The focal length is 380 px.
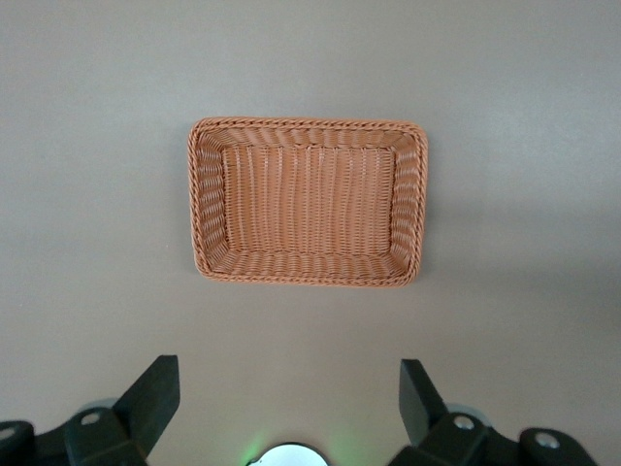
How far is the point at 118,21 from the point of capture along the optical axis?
1.850ft

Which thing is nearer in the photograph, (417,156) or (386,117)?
(417,156)

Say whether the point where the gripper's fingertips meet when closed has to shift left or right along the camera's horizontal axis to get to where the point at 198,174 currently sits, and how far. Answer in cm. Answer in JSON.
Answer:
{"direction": "left", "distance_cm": 16.1}

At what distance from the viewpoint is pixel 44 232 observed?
25.17 inches

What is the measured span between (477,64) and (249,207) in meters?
0.412

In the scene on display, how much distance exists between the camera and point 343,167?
1.950 feet

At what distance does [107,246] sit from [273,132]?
0.351 meters

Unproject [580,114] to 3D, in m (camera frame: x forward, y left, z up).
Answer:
(0.569, -0.408, 0.188)

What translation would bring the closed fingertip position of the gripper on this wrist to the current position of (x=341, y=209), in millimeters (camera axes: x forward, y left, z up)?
(445, -55, 107)

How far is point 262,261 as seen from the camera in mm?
612

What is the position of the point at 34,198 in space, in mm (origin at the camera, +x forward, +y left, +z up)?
(627, 470, 65)

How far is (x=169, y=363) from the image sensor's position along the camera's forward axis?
14.1 centimetres

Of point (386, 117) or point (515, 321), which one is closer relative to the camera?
point (386, 117)

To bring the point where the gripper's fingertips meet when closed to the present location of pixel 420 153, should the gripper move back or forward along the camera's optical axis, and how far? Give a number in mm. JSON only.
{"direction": "forward", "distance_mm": 366}

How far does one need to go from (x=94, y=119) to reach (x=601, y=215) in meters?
0.829

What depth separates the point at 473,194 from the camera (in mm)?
602

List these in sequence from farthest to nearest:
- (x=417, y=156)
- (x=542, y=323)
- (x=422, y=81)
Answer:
1. (x=542, y=323)
2. (x=422, y=81)
3. (x=417, y=156)

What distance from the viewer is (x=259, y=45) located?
0.564 metres

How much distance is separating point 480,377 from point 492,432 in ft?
2.115

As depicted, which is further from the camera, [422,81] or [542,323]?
[542,323]

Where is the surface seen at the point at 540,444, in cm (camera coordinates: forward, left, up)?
(9.4, -5.7, -5.2)

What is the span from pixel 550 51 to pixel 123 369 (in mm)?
884

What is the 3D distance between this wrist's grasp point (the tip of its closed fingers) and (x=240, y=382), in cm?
57.6

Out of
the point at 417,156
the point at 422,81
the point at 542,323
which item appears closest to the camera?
the point at 417,156

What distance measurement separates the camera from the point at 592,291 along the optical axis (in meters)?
0.629

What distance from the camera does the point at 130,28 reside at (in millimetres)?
565

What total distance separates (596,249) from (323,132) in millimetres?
487
